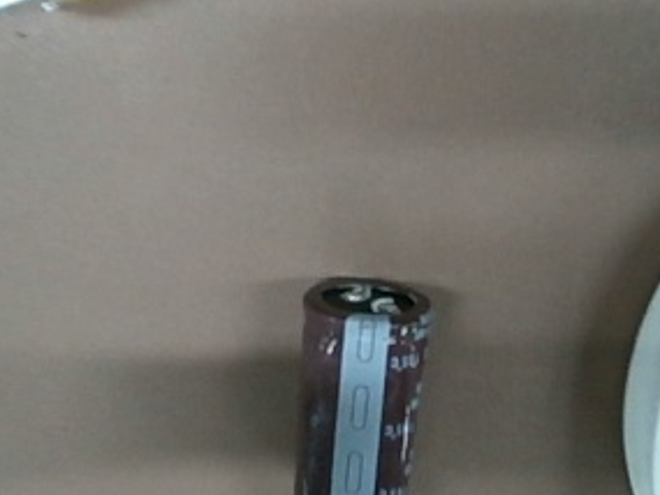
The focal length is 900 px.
Judge whether point [181, 133] lies more than 33 cm away from the camera. Yes or no?
Answer:
no
How far are point [12, 33] and point [248, 424] from each other?
Answer:
11.2 cm
Has point [617, 144] got more than 38 cm of space between it and the camera? Yes or no?
Answer:
no
From point [174, 436], how far is point [181, 133]?
Answer:
7.9 cm
how far away is point [487, 158] from point [265, 179]
Answer:
5.3 cm
Find the depth of point [487, 158].
Answer:
21.0 cm
Depth reading at point [174, 436]?
Answer:
23.3 cm
